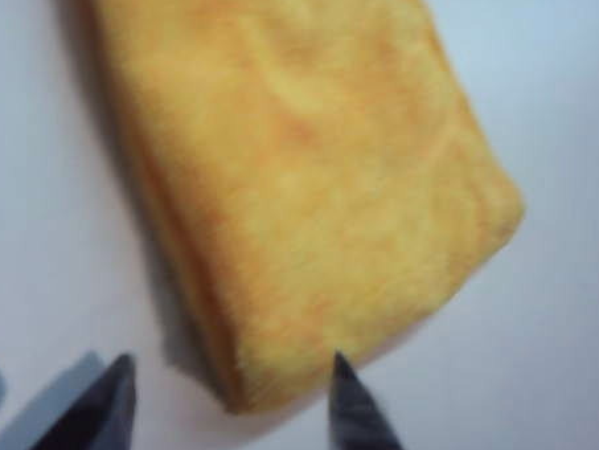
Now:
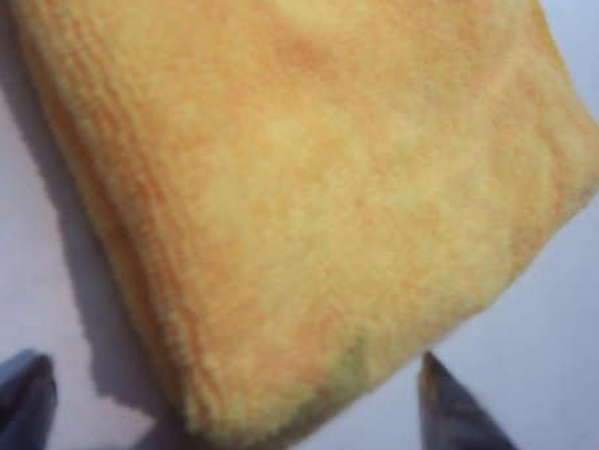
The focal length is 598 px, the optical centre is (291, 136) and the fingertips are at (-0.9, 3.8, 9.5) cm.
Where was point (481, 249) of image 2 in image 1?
[426, 267]
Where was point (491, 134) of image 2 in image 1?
[431, 186]
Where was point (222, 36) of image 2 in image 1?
[249, 120]
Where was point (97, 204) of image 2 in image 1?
[171, 231]
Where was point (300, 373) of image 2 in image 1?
[306, 337]
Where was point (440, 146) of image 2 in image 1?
[395, 194]
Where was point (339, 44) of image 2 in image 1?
[323, 123]
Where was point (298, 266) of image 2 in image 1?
[302, 270]
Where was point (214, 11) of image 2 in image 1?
[244, 103]
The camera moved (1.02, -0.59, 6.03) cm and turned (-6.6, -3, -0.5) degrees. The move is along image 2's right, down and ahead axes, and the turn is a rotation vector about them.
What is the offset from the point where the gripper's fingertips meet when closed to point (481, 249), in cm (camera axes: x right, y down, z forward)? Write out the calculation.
Same point in image 1: (426, 267)
Lens distortion: small
With the camera's turn undone = (426, 267) rotated by (6.6, 3, 0.5) degrees = (456, 199)
Parallax in y = 199 − 249 = -50 px
Pixels from centre = 199 − 136 = 63 px
Depth = (focal length × move down − pixels from centre × move ahead) ÷ parallax = (598 × (-0.59) − 63 × 6.03) ÷ (-50) = (-352.82 − 379.89) ÷ (-50) = -732.71 ÷ (-50) = 14.7 cm
Right of the camera = (x − centre x) × depth ÷ focal length = (481 − 291) × 14.7 ÷ 598 = 4.7 cm
Down from the camera = (y − centre y) × depth ÷ focal length = (249 − 136) × 14.7 ÷ 598 = 2.8 cm
Offset = (right, down, depth) − fingertips = (4.7, 2.8, 14.7) − (-0.9, 3.8, 9.5) = (5.6, -1.0, 5.2) cm
Between the fingers? no
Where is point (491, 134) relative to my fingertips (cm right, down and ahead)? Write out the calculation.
Same point in image 1: (431, 186)
Lens distortion: small
With the camera's turn undone = (431, 186) rotated by (6.6, 3, 0.5) degrees = (464, 119)
Parallax in x = 464 − 491 = -27 px
Pixels from centre = 464 − 291 = 173 px
Depth = (focal length × move right − pixels from centre × move ahead) ÷ parallax = (598 × 1.02 − 173 × 6.03) ÷ (-27) = (609.96 − 1043.19) ÷ (-27) = -433.23 ÷ (-27) = 16.0 cm
Right of the camera = (x − centre x) × depth ÷ focal length = (491 − 291) × 16.0 ÷ 598 = 5.4 cm
Down from the camera = (y − centre y) × depth ÷ focal length = (134 − 136) × 16.0 ÷ 598 = -0.1 cm
Offset = (right, down, depth) − fingertips = (5.4, -0.1, 16.0) − (-0.9, 3.8, 9.5) = (6.3, -3.9, 6.5) cm
Between the fingers? no
